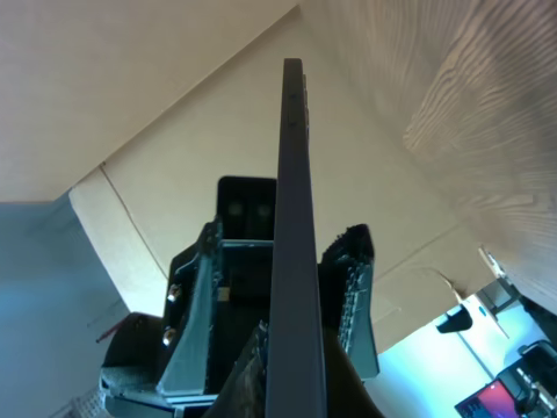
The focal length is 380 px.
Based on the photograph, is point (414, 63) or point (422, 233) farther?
point (422, 233)

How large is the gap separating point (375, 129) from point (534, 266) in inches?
18.41

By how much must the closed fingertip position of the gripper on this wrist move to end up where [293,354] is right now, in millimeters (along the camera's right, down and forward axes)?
(-5, -11, -33)

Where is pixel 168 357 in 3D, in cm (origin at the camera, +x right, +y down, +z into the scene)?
(-4.5, 6.1, 15.9)

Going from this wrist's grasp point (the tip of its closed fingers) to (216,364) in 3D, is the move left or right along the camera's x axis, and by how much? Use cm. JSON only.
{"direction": "left", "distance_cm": 3.6}

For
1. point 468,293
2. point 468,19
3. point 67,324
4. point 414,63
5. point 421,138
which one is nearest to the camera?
point 468,19

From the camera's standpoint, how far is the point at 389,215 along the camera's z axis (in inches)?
34.96

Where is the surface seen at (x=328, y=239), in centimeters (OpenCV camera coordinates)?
(12.5, 7.5, 91.5)

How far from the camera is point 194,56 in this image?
800mm

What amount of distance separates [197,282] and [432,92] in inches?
16.21

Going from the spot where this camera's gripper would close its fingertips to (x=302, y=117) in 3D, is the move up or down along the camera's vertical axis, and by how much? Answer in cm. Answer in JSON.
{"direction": "up", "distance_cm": 6.4}

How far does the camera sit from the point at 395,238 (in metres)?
0.89

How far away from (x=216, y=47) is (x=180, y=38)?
10.8 centimetres

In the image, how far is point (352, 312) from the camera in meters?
0.16

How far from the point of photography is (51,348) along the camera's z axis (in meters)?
2.67

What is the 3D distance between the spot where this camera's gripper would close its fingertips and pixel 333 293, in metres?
0.09

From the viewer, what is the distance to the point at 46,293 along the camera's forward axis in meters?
2.78

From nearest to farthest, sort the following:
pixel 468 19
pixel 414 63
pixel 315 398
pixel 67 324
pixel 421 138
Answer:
pixel 315 398 < pixel 468 19 < pixel 414 63 < pixel 421 138 < pixel 67 324

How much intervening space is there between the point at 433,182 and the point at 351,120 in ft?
0.80

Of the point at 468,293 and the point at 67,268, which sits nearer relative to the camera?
the point at 468,293

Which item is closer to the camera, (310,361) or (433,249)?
(310,361)

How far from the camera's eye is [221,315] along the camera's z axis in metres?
0.21

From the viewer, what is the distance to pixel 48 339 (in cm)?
267.7

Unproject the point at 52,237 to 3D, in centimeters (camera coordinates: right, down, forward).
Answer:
(-169.1, 21.3, 295.1)

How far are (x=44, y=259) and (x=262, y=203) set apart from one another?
312.5 centimetres

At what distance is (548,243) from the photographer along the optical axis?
16.96 inches

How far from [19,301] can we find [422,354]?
119.52 inches
